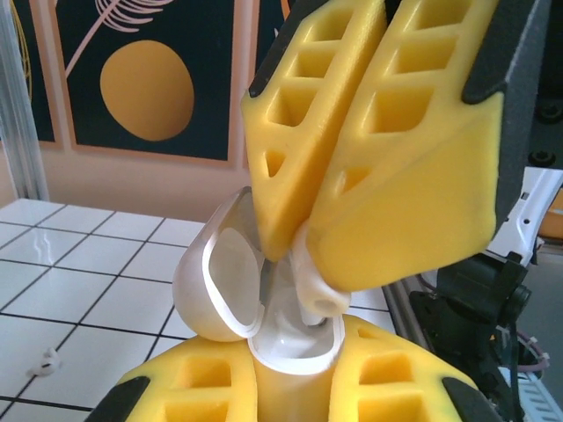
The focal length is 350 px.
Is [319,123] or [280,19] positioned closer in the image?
[319,123]

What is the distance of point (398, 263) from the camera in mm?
65

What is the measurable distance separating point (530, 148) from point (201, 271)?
0.10 m

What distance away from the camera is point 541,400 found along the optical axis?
1.277ft

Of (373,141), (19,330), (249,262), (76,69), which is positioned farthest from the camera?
(76,69)

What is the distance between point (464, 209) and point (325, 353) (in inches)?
1.50

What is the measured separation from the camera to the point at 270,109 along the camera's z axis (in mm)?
79

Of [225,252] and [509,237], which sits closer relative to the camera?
[225,252]

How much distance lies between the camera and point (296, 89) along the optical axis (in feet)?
0.25

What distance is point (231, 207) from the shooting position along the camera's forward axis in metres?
0.08

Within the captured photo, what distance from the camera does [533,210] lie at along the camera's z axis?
35.1 centimetres

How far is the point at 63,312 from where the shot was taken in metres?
0.43

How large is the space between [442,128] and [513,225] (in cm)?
37.1

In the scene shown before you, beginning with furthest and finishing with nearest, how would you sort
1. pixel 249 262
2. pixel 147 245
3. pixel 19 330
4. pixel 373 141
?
pixel 147 245, pixel 19 330, pixel 249 262, pixel 373 141

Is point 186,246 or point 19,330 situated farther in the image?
point 186,246

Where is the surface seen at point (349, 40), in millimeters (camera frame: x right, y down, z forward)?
(15, -37, 75)

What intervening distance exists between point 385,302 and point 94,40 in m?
0.67

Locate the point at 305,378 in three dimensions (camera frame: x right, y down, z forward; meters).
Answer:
(0.005, 0.032, 0.066)

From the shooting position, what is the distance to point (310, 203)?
7.0cm

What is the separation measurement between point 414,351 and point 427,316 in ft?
1.52

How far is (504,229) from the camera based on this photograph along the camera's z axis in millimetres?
360

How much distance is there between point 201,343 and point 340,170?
1.76 inches

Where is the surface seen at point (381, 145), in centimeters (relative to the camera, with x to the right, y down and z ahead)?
(1.7, -1.2, 5.9)
